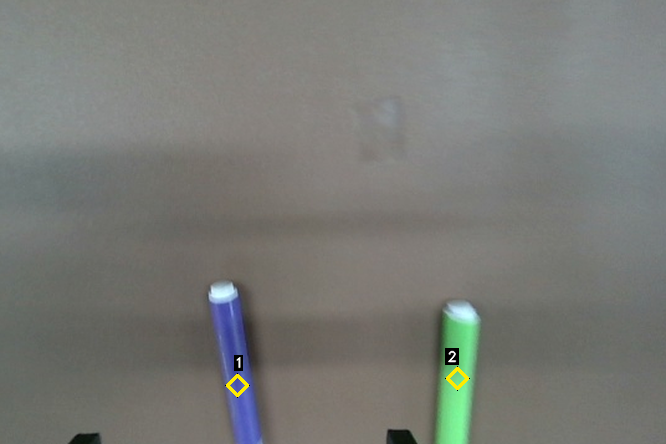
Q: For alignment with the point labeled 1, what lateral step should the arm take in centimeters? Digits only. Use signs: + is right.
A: -1.2
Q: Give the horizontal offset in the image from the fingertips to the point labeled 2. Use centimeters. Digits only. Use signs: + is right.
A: 10.6
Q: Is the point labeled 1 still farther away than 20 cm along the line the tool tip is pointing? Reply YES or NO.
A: NO
